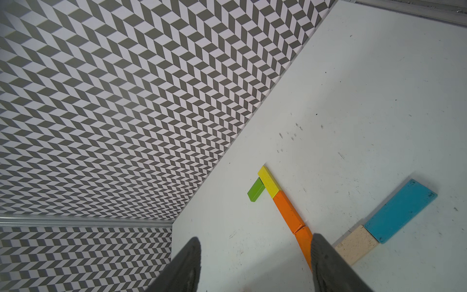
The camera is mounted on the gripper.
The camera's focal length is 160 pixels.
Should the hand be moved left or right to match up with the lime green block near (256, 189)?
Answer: I'm going with right.
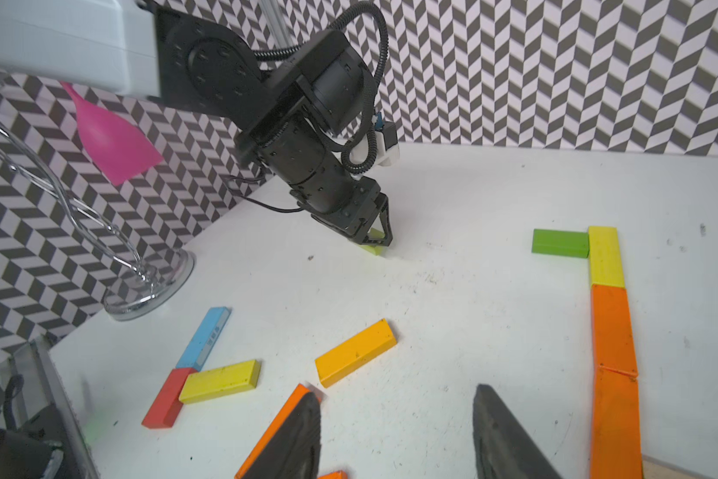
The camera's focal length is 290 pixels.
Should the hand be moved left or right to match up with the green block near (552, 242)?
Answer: I'm going with right.
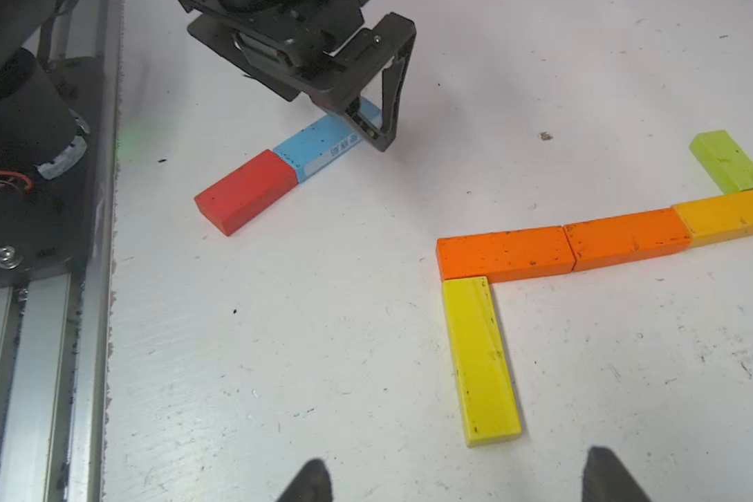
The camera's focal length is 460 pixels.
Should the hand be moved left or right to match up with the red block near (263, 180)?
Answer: I'm going with left.
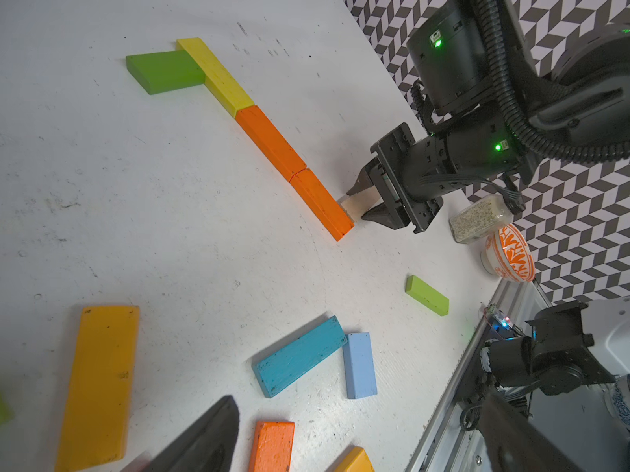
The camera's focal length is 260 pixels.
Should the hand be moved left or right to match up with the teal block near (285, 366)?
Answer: I'm going with left.
